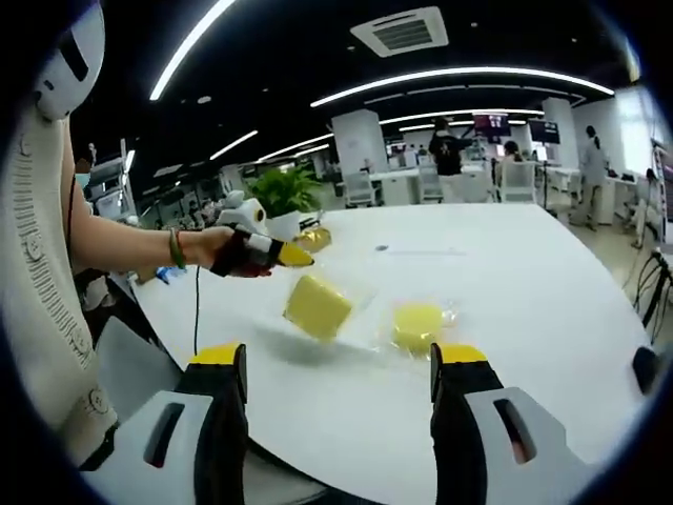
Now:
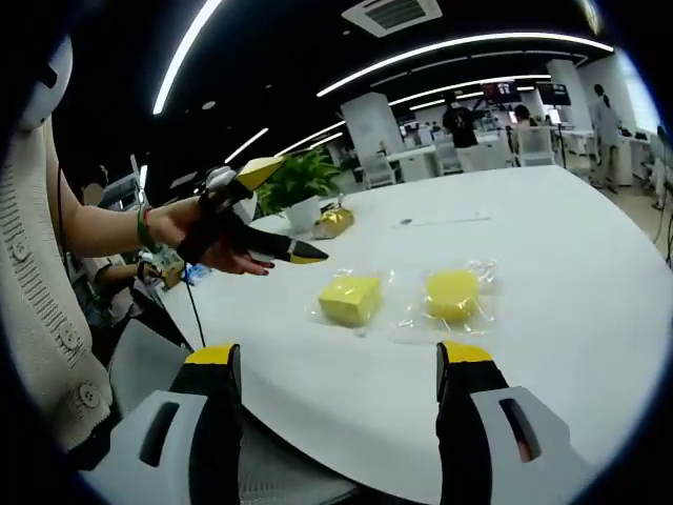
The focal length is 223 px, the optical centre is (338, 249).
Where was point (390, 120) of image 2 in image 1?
[378, 138]
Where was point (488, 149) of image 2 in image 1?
[470, 179]
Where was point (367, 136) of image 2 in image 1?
[353, 151]
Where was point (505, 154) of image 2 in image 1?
[487, 184]
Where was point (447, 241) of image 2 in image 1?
[418, 273]
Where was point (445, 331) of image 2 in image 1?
[408, 359]
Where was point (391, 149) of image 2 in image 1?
[375, 168]
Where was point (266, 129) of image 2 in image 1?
[255, 132]
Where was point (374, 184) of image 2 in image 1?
[354, 201]
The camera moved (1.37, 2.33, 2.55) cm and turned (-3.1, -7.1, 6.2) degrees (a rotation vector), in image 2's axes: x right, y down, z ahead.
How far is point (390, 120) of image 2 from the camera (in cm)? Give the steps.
In image 1: (378, 138)
Lens distortion: too large to triangulate
Depth ≈ 472.4 cm
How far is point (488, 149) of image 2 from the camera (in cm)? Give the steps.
In image 1: (470, 179)
Lens distortion: too large to triangulate
Depth ≈ 218.6 cm
